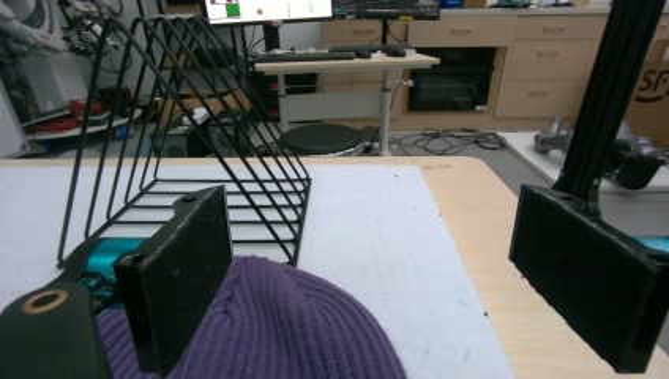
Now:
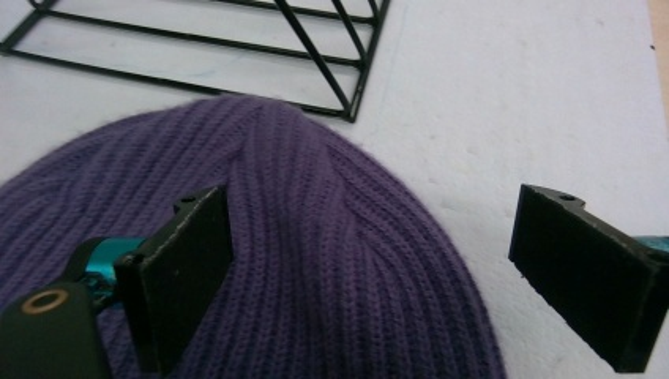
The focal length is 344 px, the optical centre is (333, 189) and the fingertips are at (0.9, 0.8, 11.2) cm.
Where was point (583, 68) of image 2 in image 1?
[410, 227]
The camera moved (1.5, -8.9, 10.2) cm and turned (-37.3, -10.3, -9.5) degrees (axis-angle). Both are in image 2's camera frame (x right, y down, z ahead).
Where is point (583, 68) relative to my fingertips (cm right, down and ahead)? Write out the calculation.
Same point in image 1: (410, 227)
Lens distortion: small
Without the rotation = (410, 227) rotated by (37.3, 10.3, 9.5) degrees = (510, 0)
Shift in x = 510 - 583 = -73 px
Pixels from centre = 510 - 333 = 177 px
Depth = (focal length * move right - pixels from centre * move ahead) / shift = (344 * 1.5 - 177 * 10.2) / (-73) = (516 - 1805.4) / (-73) = -1289.4 / (-73) = 17.7 cm
Right of the camera ≈ 13.0 cm
Down from the camera ≈ -6.3 cm
Offset = (right, down, depth) - fingertips = (13.0, -6.3, 17.7) - (0.9, 0.8, 11.2) = (12.1, -7.1, 6.5) cm
Between the fingers? no
